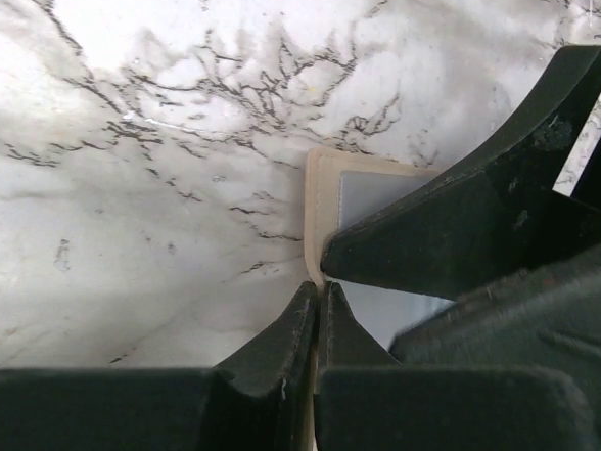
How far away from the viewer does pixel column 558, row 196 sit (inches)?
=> 6.2 inches
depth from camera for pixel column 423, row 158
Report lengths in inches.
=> 7.4 inches
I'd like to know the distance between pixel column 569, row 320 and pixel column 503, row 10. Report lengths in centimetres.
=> 16.3 centimetres
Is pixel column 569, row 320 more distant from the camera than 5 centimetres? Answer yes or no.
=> yes
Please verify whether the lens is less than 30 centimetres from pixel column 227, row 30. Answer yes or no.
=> yes
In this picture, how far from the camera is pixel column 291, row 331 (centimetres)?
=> 9.8 centimetres
